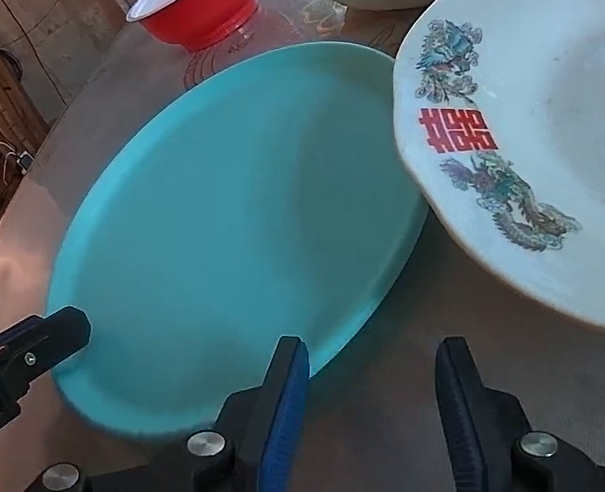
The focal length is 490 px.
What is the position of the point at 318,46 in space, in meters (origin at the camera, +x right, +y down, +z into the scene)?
(0.006, -0.097, 0.226)

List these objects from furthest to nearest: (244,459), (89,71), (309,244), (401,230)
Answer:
(89,71)
(309,244)
(401,230)
(244,459)

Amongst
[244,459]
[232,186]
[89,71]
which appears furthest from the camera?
[89,71]

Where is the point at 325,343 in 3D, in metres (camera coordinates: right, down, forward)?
(0.006, 0.028, 0.138)

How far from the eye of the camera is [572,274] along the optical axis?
0.089 metres

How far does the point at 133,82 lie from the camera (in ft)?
1.274

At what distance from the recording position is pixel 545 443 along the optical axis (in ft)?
0.234

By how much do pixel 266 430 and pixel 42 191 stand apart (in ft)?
1.152

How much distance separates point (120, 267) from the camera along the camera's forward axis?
0.743ft

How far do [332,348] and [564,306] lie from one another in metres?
0.069

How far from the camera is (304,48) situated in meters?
0.231

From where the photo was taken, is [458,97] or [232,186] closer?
[458,97]

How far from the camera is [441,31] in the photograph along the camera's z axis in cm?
15.7

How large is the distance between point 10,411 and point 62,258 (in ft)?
0.415

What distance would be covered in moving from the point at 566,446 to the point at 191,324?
14.1 centimetres

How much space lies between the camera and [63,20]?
133.8cm

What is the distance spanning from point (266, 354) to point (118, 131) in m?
0.250

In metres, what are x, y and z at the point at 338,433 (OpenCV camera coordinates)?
(0.009, 0.053, 0.133)

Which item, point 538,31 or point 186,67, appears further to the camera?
point 186,67

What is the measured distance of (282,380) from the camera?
10.1 centimetres

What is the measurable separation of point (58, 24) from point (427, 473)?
1.685m

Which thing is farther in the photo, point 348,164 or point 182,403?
point 348,164

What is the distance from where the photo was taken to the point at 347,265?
0.159 meters
